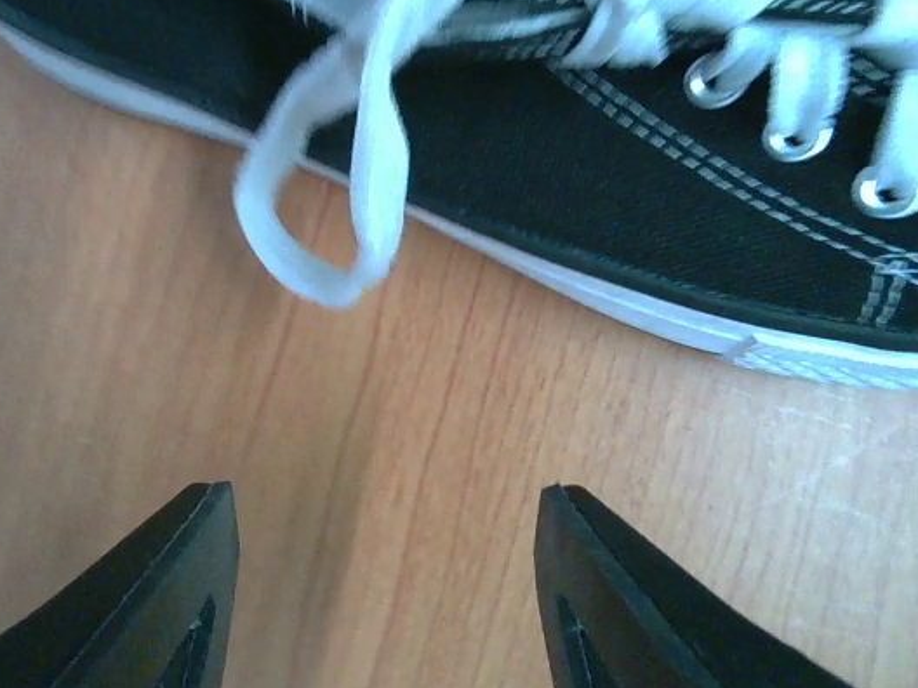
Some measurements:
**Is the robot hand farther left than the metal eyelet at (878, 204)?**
Yes.

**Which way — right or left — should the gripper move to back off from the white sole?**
Left.

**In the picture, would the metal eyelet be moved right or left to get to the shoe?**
Left.

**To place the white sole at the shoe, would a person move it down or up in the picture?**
Up.

